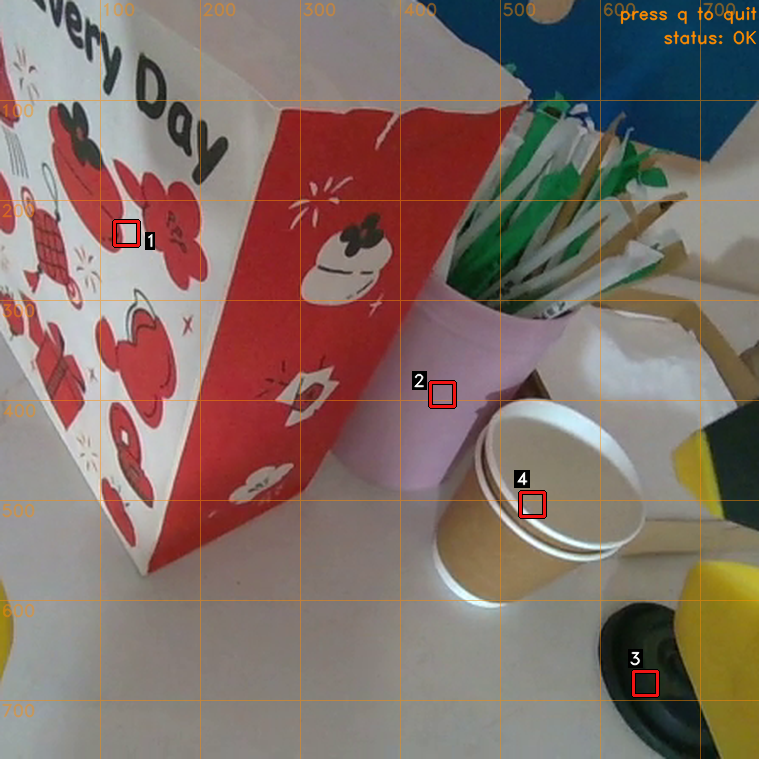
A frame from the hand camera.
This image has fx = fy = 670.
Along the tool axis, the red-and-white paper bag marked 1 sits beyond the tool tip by 16.9 cm.
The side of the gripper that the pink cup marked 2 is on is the right.
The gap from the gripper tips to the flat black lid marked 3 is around 36.0 cm.
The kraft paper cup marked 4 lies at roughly 31.6 cm from the camera.
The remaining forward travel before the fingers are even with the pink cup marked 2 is 24.9 cm.
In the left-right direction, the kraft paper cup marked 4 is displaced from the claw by 9.3 cm to the right.
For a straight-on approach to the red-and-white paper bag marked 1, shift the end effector 7.7 cm to the left and 0.5 cm up.
